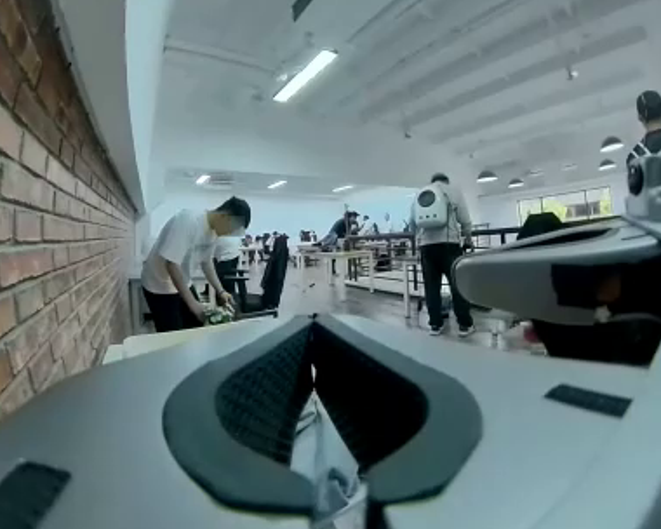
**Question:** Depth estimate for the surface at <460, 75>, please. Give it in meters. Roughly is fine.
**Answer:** 3.11 m.

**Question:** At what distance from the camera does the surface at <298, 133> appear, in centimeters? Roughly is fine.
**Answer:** 383 cm.

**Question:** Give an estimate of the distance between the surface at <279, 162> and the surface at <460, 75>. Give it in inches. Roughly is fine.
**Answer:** 126 in.

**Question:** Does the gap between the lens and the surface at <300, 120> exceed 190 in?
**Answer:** Nope.

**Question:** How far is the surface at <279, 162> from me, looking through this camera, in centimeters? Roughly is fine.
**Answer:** 377 cm.

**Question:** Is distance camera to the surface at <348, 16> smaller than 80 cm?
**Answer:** Nope.

